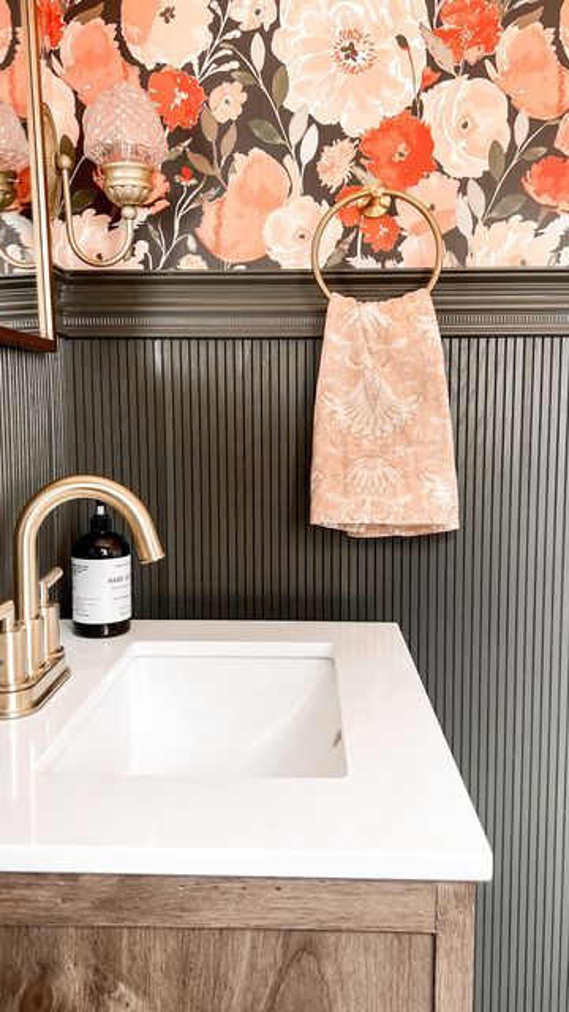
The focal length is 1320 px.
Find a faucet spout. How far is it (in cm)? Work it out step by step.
Position in the image: (56, 500)
Edges: (15, 565), (136, 495)
Size in pixels = sqrt((136 - 15)**2 + (565 - 495)**2) = 140 px
Real size ~ 15.4 cm
Distance = focal length * real size / size in pixels = 1320 * 15.4 / 140 = 145.2 cm
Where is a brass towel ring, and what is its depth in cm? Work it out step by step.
Position in the image: (375, 212)
Edges: (315, 231), (433, 219)
Size in pixels = sqrt((433 - 315)**2 + (231 - 219)**2) = 119 px
Real size ~ 15.6 cm
Distance = focal length * real size / size in pixels = 1320 * 15.6 / 119 = 173.0 cm
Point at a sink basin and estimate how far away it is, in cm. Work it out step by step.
Position in the image: (207, 715)
Edges: (49, 747), (337, 702)
Size in pixels = sqrt((337 - 49)**2 + (747 - 702)**2) = 291 px
Real size ~ 35.5 cm
Distance = focal length * real size / size in pixels = 1320 * 35.5 / 291 = 161.0 cm
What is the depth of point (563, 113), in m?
1.738
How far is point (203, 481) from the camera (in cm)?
181.4
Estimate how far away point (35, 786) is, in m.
1.247
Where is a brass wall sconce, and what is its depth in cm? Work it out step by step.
Position in the image: (117, 160)
Edges: (97, 266), (131, 84)
Size in pixels = sqrt((131 - 97)**2 + (266 - 84)**2) = 185 px
Real size ~ 23.1 cm
Distance = focal length * real size / size in pixels = 1320 * 23.1 / 185 = 164.8 cm
